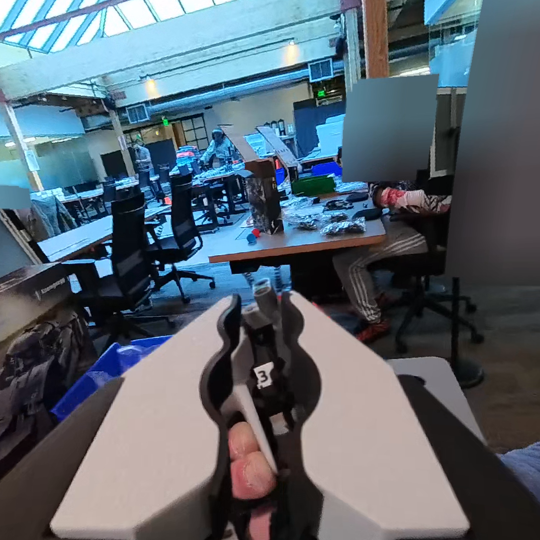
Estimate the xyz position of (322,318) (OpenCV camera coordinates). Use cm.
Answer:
(1.5, 1.5, 11.4)

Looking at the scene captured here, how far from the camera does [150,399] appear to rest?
83 mm

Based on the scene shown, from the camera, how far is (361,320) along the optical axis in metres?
2.292

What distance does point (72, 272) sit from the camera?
2451 mm

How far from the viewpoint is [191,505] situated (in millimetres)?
61

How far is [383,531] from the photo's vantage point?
2.21 inches

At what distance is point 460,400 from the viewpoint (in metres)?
0.565

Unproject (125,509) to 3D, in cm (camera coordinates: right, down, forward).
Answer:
(-2.3, 3.9, 5.9)

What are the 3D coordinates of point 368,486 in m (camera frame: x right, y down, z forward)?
(0.017, 0.038, 0.064)

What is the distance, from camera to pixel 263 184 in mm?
1966

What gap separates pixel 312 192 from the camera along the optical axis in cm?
294.2

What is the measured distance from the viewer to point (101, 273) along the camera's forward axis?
2.971m
